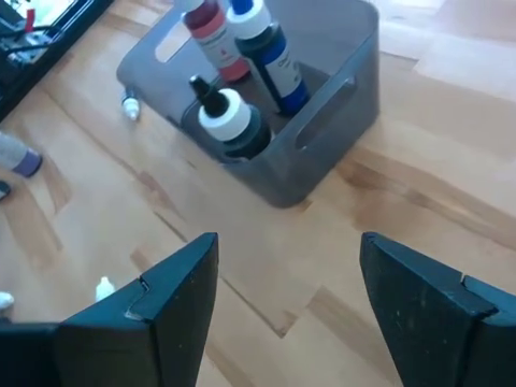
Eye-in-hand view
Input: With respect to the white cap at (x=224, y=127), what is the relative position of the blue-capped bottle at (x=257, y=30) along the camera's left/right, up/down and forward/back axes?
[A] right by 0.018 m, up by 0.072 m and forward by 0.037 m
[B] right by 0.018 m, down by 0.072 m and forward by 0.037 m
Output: A
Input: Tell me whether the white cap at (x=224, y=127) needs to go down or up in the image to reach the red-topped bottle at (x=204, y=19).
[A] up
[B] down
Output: A
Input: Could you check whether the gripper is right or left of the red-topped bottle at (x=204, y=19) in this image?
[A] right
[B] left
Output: A
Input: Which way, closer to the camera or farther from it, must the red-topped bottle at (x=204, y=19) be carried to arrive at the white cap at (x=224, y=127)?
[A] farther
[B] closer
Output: B
